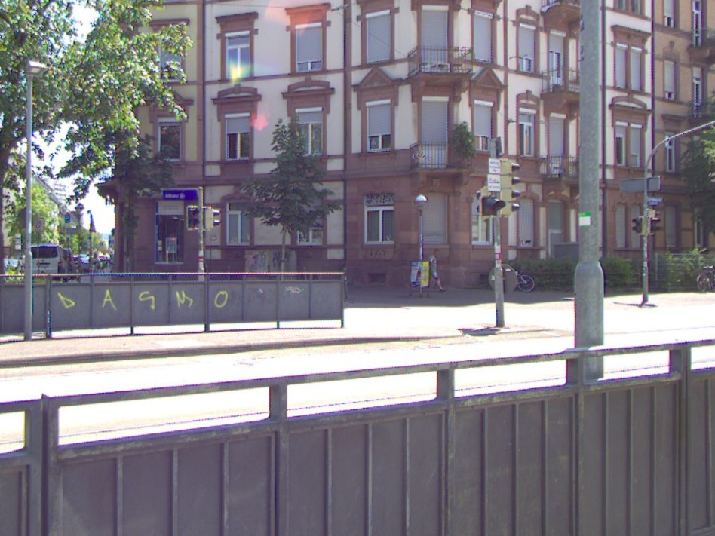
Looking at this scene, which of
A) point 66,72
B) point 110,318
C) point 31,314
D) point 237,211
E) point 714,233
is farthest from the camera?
point 714,233

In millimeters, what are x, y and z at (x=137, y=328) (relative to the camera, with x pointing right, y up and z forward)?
(-3626, -974, 11934)

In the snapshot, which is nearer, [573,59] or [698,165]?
[573,59]

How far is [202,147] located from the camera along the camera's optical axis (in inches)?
1318

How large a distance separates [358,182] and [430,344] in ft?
66.3

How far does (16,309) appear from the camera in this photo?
1077 cm

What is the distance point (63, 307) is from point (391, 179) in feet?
69.4

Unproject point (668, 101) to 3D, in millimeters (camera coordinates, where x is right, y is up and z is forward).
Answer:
(15660, 8305, 41582)

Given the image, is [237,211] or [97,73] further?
[237,211]

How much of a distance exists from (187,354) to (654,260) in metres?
27.5

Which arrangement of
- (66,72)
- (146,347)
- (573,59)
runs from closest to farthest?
(573,59)
(146,347)
(66,72)

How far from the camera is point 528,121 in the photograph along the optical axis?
114ft

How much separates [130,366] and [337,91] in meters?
24.7

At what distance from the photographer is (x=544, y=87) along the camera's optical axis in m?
34.4

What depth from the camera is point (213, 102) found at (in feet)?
109

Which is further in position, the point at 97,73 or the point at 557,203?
the point at 557,203

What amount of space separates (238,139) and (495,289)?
2436 centimetres

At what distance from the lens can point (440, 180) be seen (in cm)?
3124

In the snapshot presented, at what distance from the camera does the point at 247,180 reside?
1153 inches

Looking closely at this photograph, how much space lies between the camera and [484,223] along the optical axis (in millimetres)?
32878

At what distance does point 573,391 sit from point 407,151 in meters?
22.7

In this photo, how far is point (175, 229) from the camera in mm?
41433

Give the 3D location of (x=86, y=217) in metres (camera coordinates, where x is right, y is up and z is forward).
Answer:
(-10.75, 1.92, 28.20)
